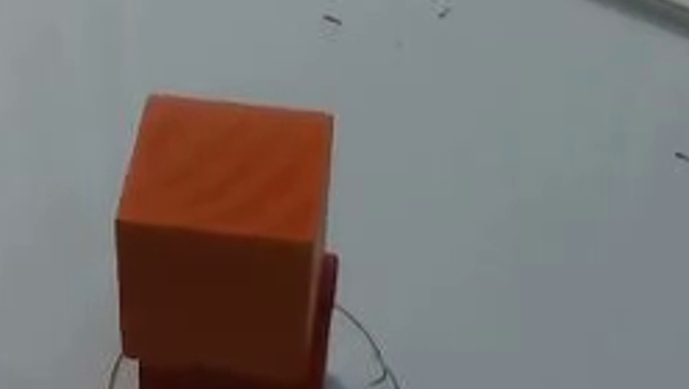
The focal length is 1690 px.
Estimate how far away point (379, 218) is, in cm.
55.8
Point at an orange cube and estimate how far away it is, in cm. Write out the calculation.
Position in the image: (226, 181)
Endpoints: (205, 369), (234, 104)
Apparent size = sqrt((234 - 205)^2 + (369 - 104)^2) = 267 px
True size: about 6.8 cm
Depth = focal length * true size / apparent size = 1690 * 6.8 / 267 = 43.0 cm
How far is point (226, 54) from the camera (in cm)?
62.2
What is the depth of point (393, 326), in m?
0.52
